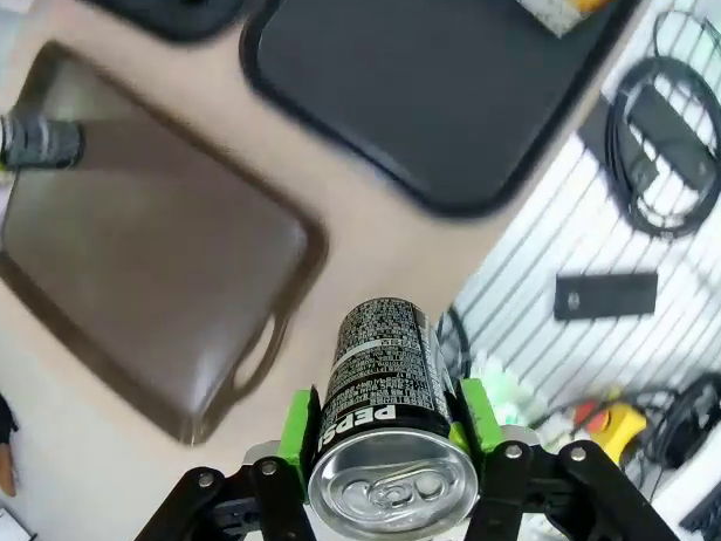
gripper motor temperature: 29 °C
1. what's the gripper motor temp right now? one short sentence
The gripper motor is at 29 °C.
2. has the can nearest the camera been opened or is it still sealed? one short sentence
The can is still sealed.
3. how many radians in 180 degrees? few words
pi, about 3.14 radians
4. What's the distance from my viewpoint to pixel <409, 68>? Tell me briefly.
The z-distance from the camera to pixel <409, 68> is 318 mm.
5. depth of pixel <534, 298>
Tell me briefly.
Seen from the camera, pixel <534, 298> lies at a depth of 502 mm.
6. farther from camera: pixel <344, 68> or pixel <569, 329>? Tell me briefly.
Out of pixel <344, 68> and pixel <569, 329>, the one further from the camera is pixel <569, 329>.
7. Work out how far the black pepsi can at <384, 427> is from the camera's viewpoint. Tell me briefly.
The z-distance from the camera to the black pepsi can at <384, 427> is 103 mm.
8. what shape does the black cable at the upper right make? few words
a rough circle
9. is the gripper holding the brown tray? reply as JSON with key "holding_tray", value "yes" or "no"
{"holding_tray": "no"}
